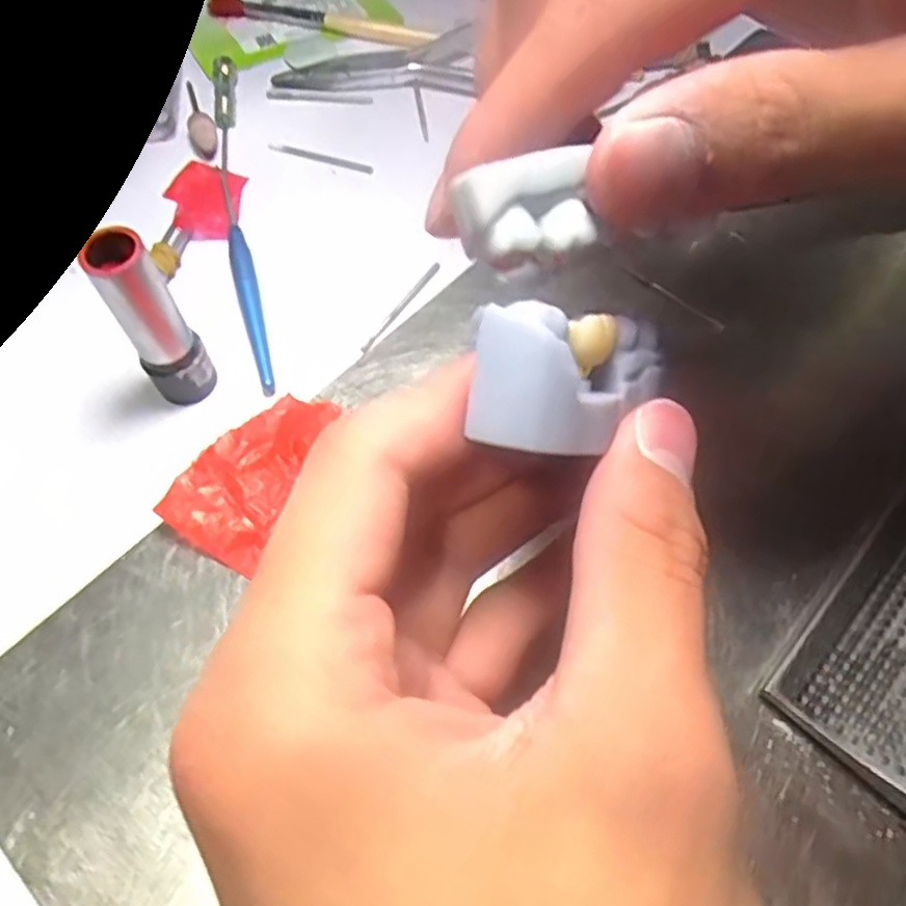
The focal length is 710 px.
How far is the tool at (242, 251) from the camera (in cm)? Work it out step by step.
Edge pixels: (222, 58), (263, 394)
Actual size across the line of sight ≈ 12.6 cm
Apparent size = √((263 − 222)² + (394 − 58)²) = 338 px
Depth = focal length × actual size ÷ apparent size = 710 × 12.6 ÷ 338 = 26.5 cm
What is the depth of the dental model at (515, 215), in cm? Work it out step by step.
Edge pixels: (452, 213), (583, 188)
Actual size across the line of sight ≈ 2.3 cm
Apparent size = √((583 − 452)² + (213 − 188)²) = 133 px
Depth = focal length × actual size ÷ apparent size = 710 × 2.3 ÷ 133 = 12.3 cm
